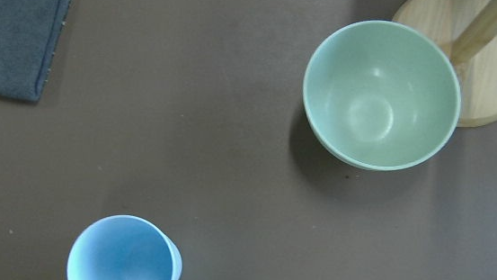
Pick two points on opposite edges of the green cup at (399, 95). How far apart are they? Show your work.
Physical size ≈ 13.5 cm
Opposite edges: (303, 95), (460, 95)
Apparent size = 460 - 303 = 157 px
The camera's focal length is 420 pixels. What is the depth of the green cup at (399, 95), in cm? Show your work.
Depth = focal length × physical size / apparent size = 420 × 13.5 / 157 = 36.1 cm
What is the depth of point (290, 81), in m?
0.41
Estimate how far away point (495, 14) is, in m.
0.34
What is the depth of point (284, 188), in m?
0.40
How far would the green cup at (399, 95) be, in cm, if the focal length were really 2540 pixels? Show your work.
Depth = focal length × physical size / apparent size = 2540 × 13.5 / 157 = 218.4 cm
